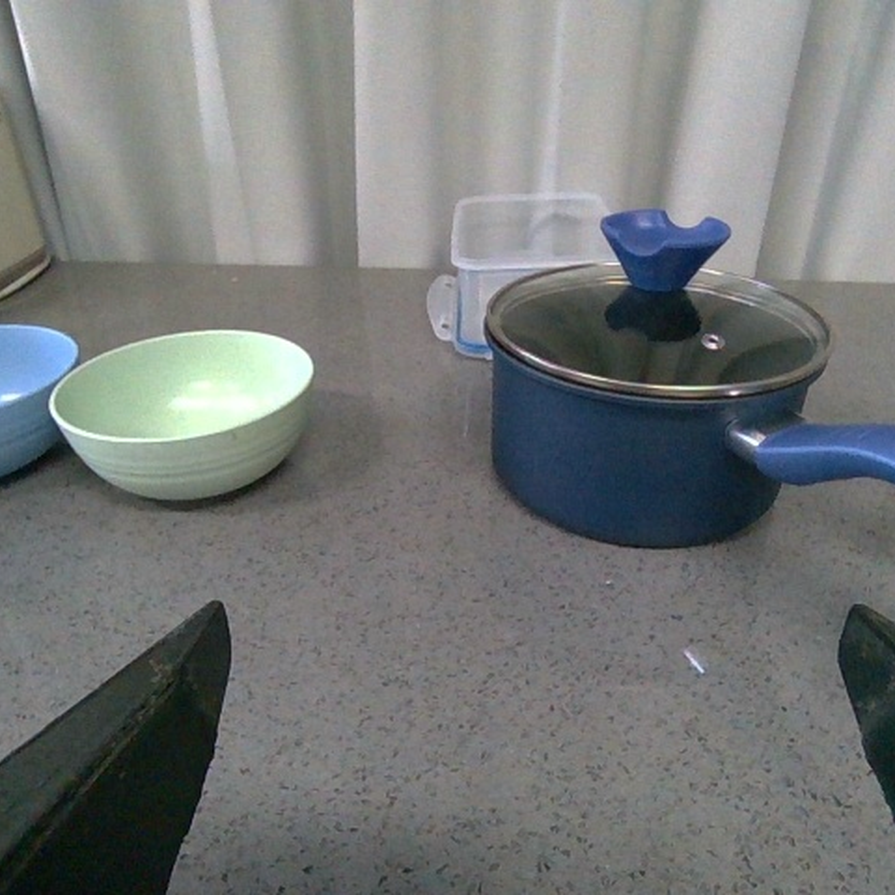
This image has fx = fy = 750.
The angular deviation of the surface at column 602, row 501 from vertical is 6 deg.
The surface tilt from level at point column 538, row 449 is 86 deg.
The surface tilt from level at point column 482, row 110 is 87 deg.
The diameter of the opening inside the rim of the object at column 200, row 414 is 12.8 centimeters.
